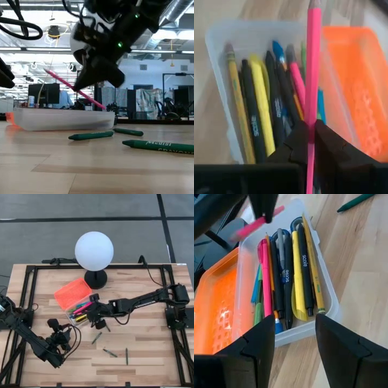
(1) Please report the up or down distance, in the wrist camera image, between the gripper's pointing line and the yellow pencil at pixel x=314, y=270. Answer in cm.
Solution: 0.8 centimeters up
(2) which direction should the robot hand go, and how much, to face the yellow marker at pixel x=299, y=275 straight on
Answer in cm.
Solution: 1.4 centimeters to the right; 0.1 centimeters up
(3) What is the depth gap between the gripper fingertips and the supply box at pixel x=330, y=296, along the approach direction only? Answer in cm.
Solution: 5.4 centimeters
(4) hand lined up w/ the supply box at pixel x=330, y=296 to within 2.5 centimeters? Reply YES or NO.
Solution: NO
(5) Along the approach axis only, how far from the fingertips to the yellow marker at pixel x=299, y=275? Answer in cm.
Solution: 12.0 centimeters
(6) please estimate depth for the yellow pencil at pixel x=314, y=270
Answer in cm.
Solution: 21.5 centimeters
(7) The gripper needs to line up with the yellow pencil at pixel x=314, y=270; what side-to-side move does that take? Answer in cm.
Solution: 3.1 centimeters to the right
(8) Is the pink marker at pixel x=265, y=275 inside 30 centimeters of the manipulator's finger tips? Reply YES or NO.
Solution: YES
